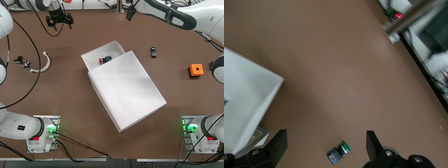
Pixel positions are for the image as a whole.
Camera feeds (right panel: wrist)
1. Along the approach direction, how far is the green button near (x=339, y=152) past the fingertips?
29 centimetres.
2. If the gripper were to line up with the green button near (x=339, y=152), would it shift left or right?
Right.
